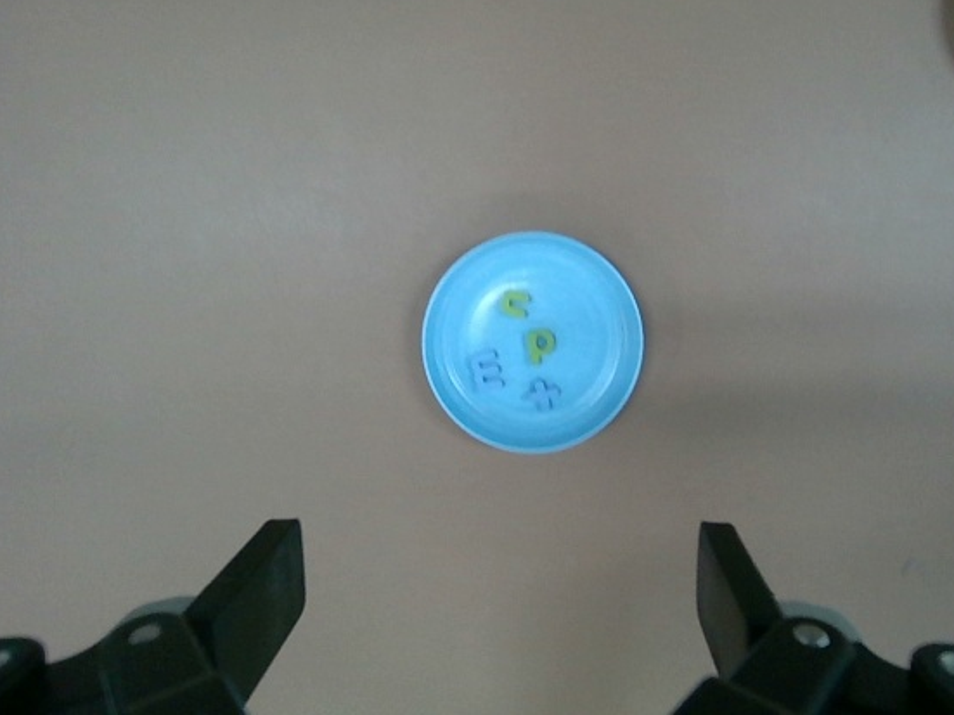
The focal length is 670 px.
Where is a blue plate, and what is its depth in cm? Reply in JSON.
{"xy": [580, 291], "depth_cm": 62.5}
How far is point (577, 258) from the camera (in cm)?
61.3
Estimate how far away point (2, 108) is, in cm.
59.2
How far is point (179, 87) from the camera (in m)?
0.60
